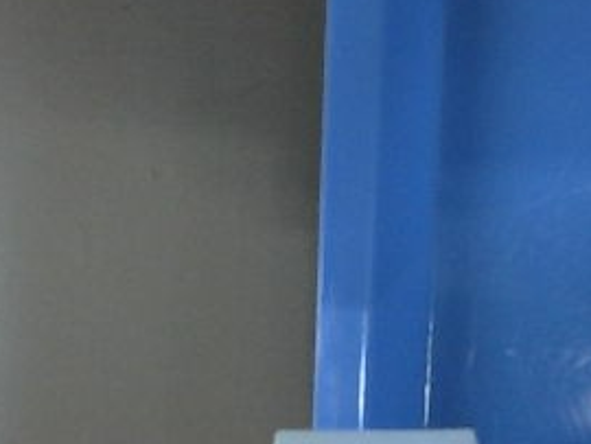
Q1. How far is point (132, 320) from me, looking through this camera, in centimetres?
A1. It's 29.4 centimetres away.

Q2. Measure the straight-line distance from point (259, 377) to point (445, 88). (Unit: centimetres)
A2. roughly 9.7 centimetres

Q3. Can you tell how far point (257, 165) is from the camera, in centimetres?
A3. Somewhere near 27.7 centimetres.

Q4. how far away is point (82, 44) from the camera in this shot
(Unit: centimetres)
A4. It's 28.3 centimetres away.

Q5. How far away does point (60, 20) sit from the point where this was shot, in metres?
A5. About 0.283 metres from the camera.

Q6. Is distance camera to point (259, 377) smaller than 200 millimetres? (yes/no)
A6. No

